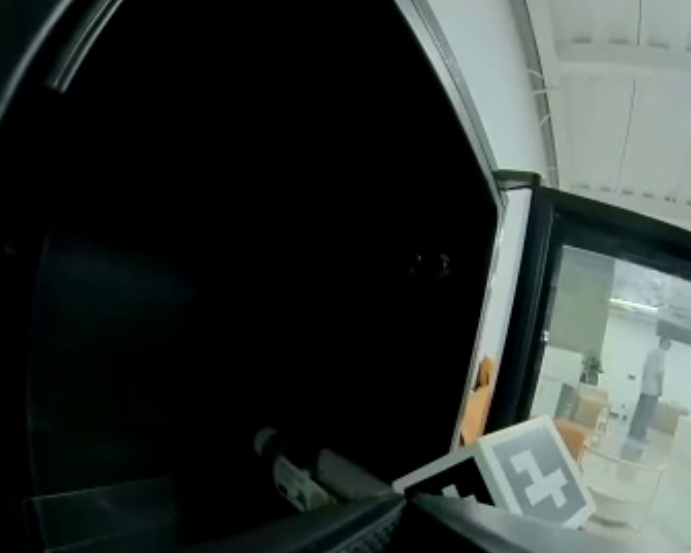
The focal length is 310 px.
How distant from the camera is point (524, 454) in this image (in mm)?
126

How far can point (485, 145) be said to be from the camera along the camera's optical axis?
244 millimetres

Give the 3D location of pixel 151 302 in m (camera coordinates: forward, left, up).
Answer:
(0.351, 0.230, -0.023)

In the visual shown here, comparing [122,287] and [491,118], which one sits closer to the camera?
[122,287]

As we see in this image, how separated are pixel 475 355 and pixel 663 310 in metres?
0.223

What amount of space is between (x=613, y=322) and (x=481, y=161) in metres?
0.218

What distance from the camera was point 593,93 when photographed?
180.0 centimetres

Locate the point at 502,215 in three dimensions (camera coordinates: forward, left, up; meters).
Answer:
(0.301, -0.159, 0.068)

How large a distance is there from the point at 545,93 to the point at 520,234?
2.336m

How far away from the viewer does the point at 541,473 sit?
12.1cm

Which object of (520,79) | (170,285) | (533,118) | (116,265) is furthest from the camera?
(533,118)

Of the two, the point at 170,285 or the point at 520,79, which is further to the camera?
the point at 520,79

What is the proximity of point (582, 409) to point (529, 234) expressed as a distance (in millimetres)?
197

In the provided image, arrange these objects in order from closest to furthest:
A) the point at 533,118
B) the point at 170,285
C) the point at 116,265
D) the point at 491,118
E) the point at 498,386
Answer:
the point at 498,386 → the point at 116,265 → the point at 170,285 → the point at 491,118 → the point at 533,118

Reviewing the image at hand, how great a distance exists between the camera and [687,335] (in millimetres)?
219

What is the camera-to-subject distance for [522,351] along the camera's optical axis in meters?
0.253

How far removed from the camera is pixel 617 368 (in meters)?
0.245

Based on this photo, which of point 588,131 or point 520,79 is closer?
point 520,79

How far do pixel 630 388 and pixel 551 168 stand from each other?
126.45 inches

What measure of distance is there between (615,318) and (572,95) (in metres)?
2.617

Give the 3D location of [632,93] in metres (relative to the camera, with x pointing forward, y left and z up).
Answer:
(1.594, -1.934, 1.445)

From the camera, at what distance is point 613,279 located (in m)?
0.261

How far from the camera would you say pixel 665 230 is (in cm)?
23.0
